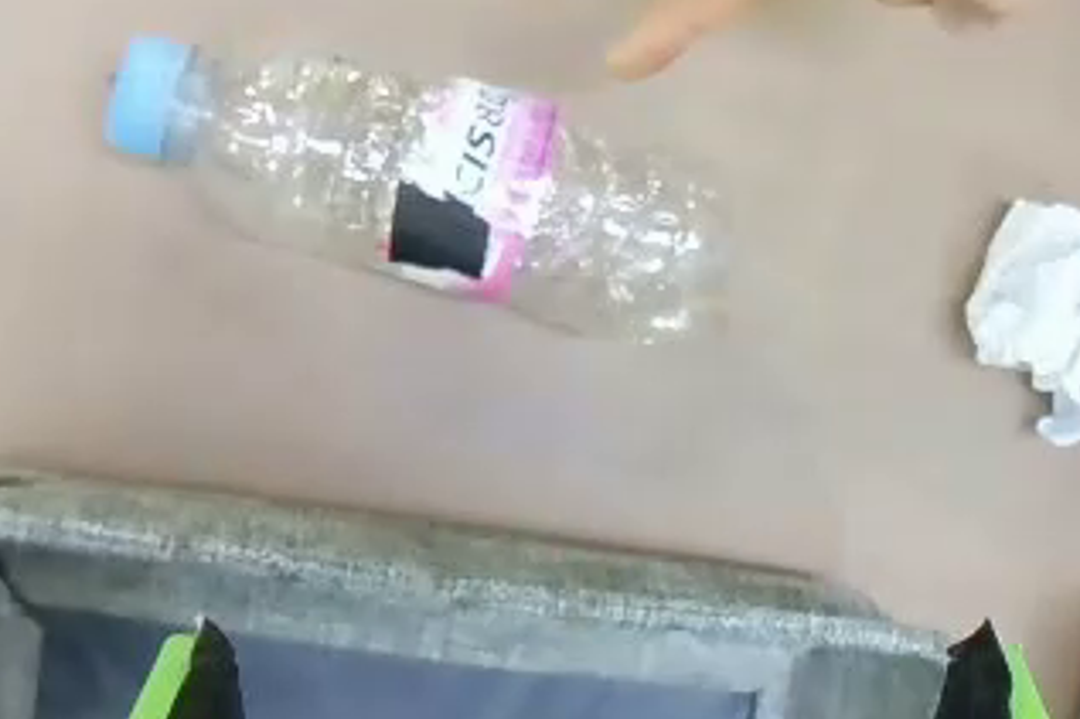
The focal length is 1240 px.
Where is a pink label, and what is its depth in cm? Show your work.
Pixel: (478, 165)
Edge pixels: (449, 286), (493, 87)
Apparent size = sqrt((493 - 449)**2 + (286 - 87)**2) = 204 px
Physical size ~ 5.6 cm
Distance = focal length * physical size / apparent size = 1240 * 5.6 / 204 = 34.0 cm
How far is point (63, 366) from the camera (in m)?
0.344
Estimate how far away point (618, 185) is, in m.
0.353
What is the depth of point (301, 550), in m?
0.283
